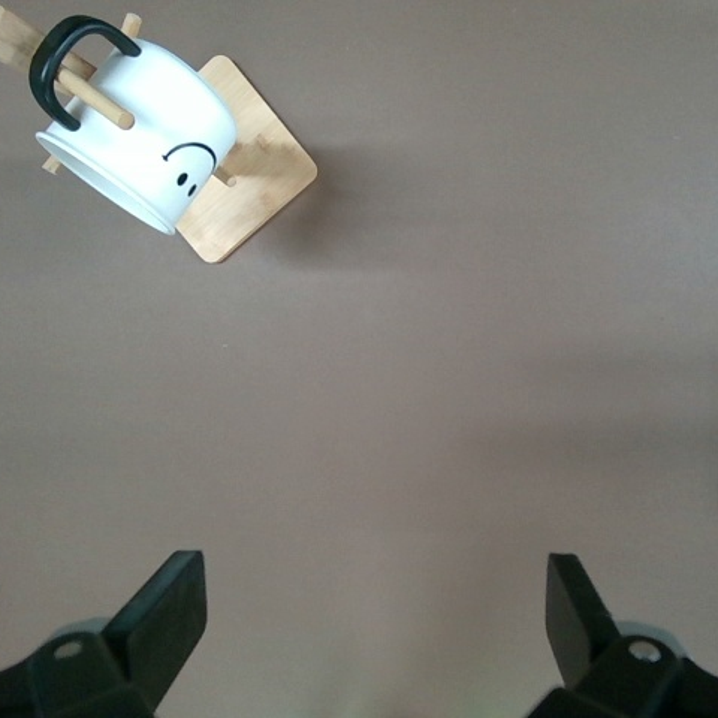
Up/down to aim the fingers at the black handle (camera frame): Up.
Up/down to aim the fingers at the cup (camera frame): Up.
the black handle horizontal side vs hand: Left.
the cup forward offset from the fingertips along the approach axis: 20.1 cm.
